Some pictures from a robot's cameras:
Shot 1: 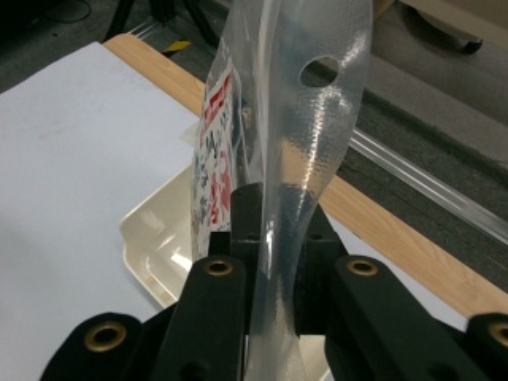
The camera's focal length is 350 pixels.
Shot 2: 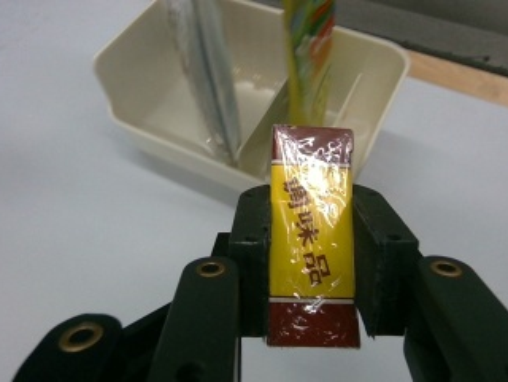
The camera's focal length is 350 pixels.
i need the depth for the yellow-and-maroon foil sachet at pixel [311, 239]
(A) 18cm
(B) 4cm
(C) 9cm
(C) 9cm
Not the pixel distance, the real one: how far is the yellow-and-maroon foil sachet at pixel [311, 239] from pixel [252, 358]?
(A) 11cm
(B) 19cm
(B) 19cm
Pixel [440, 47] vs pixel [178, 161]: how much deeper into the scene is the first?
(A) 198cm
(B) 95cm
(B) 95cm
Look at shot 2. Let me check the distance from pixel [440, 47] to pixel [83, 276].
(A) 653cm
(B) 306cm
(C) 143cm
(C) 143cm
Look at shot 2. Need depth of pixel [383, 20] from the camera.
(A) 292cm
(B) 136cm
(B) 136cm
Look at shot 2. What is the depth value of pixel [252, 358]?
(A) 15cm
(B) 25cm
(B) 25cm
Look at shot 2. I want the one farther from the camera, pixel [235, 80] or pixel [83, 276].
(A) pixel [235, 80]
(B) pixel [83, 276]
(A) pixel [235, 80]
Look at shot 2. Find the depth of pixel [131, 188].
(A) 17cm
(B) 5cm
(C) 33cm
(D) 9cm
(C) 33cm
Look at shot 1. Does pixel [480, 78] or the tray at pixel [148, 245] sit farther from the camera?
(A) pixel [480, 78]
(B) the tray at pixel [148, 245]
(A) pixel [480, 78]
